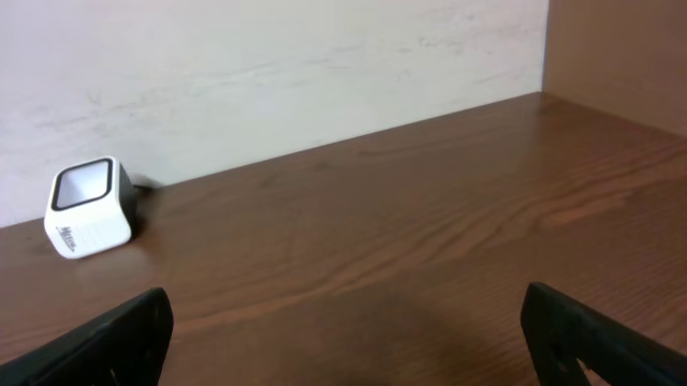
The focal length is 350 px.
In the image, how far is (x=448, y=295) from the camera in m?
0.306

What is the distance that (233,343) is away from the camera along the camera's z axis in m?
0.299

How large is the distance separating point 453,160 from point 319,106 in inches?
9.47

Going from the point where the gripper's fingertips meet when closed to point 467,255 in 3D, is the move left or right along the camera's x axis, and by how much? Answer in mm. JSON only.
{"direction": "right", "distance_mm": 126}

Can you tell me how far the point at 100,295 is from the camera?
38.2 centimetres

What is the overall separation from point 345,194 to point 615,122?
43.3cm

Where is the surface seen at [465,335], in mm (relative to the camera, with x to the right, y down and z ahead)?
(98, 112, 270)

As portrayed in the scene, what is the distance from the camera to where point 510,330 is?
26.7 cm

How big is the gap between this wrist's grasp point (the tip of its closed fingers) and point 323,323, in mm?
222

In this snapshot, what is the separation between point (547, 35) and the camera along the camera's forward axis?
638mm

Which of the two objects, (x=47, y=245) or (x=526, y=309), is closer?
(x=526, y=309)

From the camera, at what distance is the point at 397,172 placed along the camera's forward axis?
1.671 ft

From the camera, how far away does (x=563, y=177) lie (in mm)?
430

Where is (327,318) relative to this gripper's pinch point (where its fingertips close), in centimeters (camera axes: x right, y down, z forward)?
(-1.1, 7.7, 21.0)

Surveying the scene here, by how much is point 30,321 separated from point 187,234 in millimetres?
176

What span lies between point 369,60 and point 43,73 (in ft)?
1.555

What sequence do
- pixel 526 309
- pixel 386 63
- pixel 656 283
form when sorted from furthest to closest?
pixel 386 63 → pixel 656 283 → pixel 526 309

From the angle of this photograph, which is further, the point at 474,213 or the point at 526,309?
the point at 474,213

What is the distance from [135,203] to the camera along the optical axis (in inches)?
20.57

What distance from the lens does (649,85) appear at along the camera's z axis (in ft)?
1.619

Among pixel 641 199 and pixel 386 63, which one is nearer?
pixel 641 199

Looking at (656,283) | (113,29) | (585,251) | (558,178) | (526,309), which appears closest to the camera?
(526,309)

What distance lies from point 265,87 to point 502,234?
41.0cm

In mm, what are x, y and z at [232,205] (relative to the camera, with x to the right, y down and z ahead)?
(-156, 20, 504)

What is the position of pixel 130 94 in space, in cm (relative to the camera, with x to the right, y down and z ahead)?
(-31.2, -14.4, 51.4)

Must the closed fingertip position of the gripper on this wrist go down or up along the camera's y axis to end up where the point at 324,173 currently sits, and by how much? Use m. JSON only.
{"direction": "up", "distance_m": 0.063}

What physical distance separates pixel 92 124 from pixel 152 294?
0.555m
